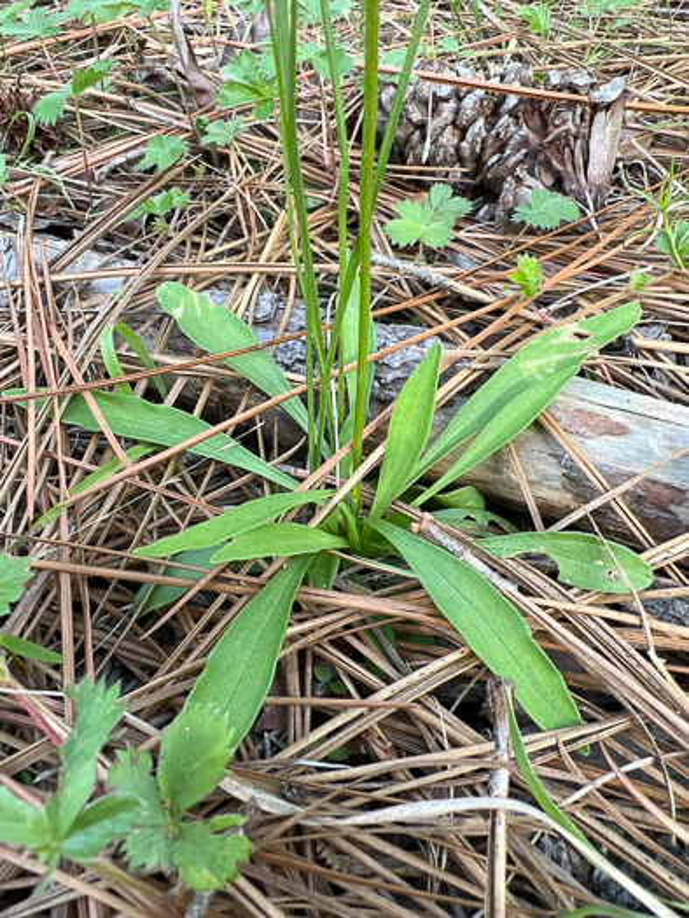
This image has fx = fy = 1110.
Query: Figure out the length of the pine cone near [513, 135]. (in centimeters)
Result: 8.8 centimeters or so.
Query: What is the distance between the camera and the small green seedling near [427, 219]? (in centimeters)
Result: Depth: 37.1 centimeters.
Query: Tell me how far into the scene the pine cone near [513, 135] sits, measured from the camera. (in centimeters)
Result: I'd estimate 40.4 centimeters.
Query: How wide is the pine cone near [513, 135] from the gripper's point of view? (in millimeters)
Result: It's about 60 millimeters across.
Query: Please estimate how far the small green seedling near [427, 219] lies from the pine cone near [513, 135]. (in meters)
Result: 0.060 meters
